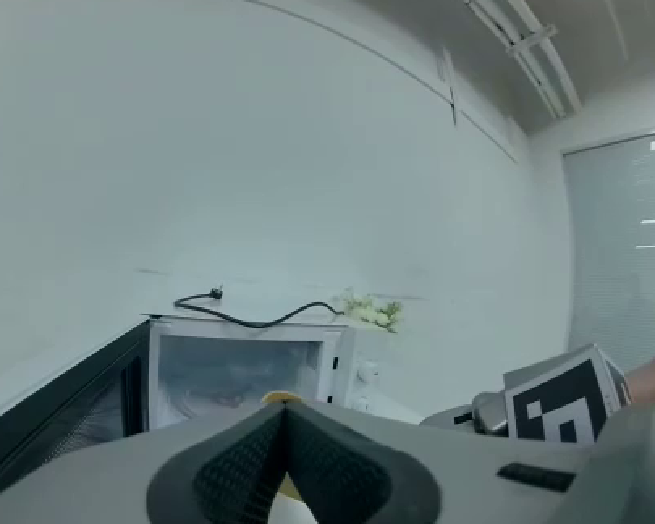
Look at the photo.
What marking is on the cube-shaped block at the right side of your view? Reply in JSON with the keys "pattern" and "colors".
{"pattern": "square fiducial-style marker", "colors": ["black", "white"]}
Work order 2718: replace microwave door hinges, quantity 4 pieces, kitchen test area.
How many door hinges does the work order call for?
The work order calls for 4 pieces.
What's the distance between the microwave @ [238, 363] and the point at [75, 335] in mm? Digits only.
482
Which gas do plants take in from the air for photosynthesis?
Carbon dioxide
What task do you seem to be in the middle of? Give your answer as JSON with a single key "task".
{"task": "using a gripper to handle a yellowish object in front of an open microwave"}
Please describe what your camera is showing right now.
Your gripper is in front of an open white microwave with a black power cord and some pale flowers on top, against a plain wall, with a hand near a black-and-white marker block on the right.
